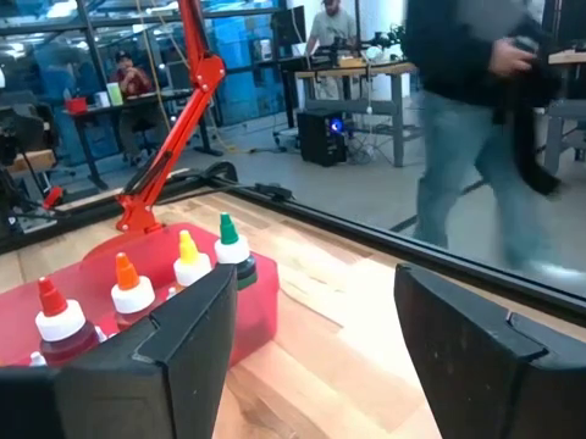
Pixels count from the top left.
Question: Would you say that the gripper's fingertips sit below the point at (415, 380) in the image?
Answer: No.

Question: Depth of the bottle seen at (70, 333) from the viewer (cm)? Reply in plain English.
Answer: Seen from the camera, the bottle seen at (70, 333) lies at a depth of 25.7 cm.

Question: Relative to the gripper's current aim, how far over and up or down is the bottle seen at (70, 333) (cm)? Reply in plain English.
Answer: Aligning the claw with the bottle seen at (70, 333) in the gripper's frame takes 15.1 cm to the left and 10.3 cm down.

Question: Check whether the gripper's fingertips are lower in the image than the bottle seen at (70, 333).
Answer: No.

